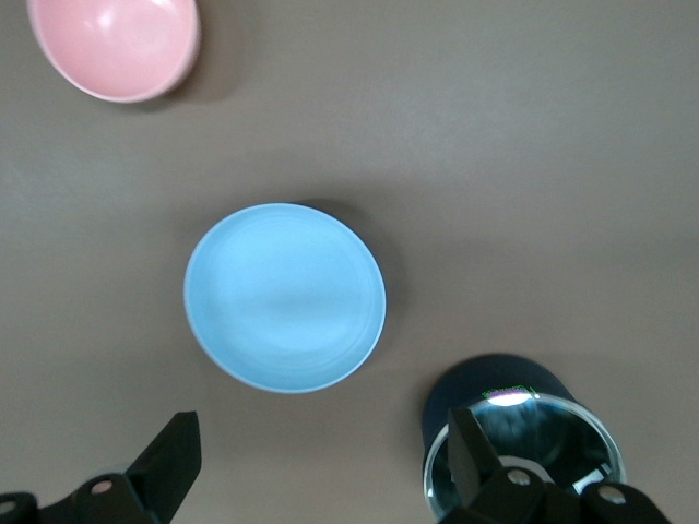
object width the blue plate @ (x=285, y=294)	20 cm
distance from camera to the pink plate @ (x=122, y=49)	39 cm
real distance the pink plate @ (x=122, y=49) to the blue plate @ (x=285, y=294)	28 cm
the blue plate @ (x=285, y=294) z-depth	44 cm
